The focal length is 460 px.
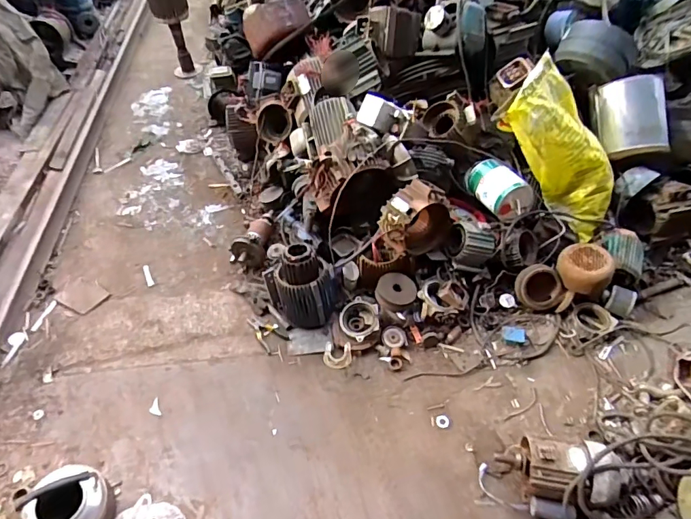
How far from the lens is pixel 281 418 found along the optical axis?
156.4cm

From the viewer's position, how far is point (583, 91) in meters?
2.36

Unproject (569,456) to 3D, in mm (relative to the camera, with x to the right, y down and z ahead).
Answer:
(622, 547, 1290)

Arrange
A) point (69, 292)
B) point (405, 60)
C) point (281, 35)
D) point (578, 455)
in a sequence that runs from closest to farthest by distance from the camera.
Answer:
point (578, 455) → point (69, 292) → point (405, 60) → point (281, 35)

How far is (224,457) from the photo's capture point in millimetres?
1491

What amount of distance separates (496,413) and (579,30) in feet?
6.09

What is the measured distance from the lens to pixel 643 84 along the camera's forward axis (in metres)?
2.21

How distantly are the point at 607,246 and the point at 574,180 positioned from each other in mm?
310

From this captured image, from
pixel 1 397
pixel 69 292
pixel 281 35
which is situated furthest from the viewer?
pixel 281 35

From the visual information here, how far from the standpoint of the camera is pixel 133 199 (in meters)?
2.43

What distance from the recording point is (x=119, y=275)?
6.819 ft

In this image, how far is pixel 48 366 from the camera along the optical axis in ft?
5.63

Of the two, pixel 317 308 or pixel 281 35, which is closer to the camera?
pixel 317 308

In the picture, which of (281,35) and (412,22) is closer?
(412,22)

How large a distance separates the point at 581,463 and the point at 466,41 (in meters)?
1.73

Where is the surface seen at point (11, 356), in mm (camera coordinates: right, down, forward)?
(-1273, 370, 1734)

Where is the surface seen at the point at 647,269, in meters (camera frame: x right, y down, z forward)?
(1.317, 0.044, 2.036)

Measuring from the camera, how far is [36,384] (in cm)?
165.6

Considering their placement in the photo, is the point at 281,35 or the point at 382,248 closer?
the point at 382,248

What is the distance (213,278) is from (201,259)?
148 mm

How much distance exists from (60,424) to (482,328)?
154.8 centimetres

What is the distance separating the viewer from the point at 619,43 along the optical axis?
212.8 centimetres

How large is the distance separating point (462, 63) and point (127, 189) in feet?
6.01
